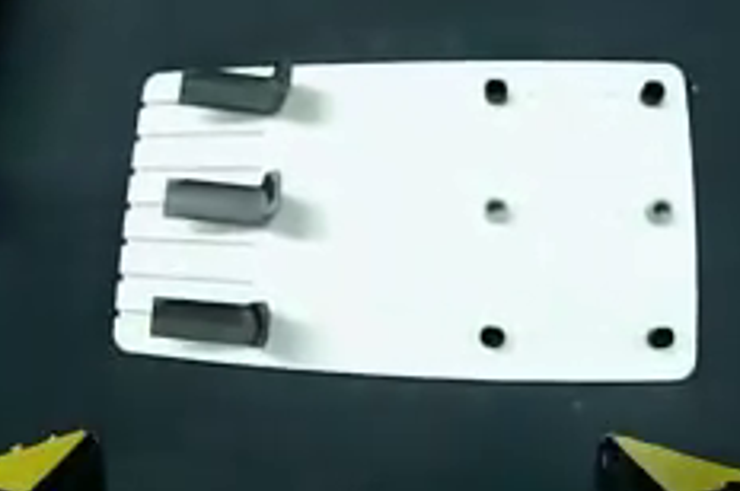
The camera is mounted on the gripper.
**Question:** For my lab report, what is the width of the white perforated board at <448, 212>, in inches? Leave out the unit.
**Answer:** 6.2

